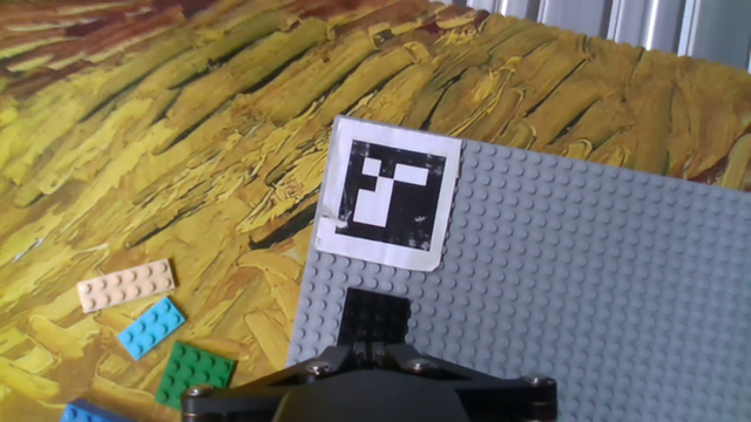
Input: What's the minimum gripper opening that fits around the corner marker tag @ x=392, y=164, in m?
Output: Around 0.066 meters
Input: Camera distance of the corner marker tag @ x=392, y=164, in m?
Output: Around 0.275 meters
